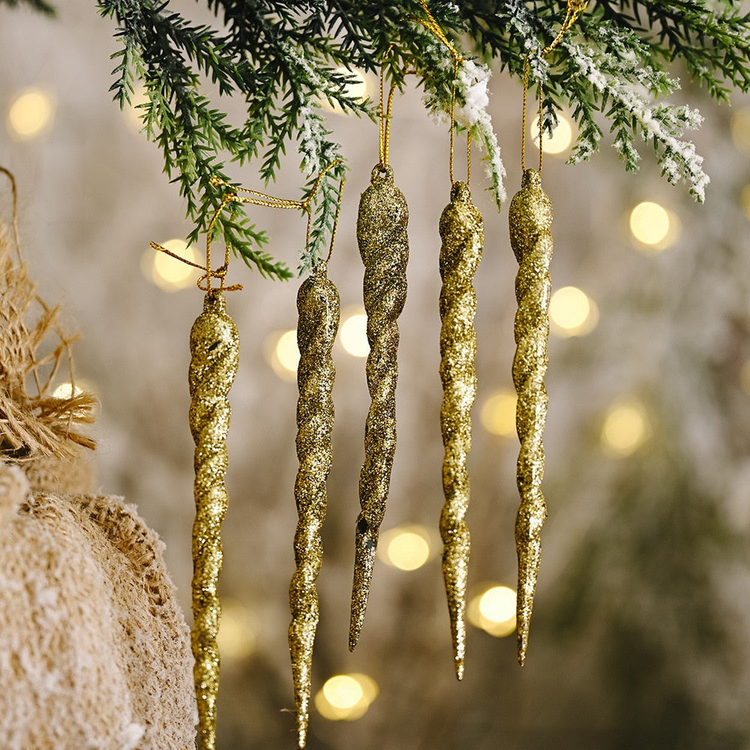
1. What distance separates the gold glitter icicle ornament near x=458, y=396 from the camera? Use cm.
It's about 24.0 cm away.
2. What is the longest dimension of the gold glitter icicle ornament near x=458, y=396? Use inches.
It measures roughly 5.0 in.
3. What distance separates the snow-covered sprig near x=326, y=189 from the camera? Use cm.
Looks like 25.1 cm.
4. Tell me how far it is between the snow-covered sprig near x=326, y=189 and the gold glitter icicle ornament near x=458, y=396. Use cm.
roughly 6.6 cm
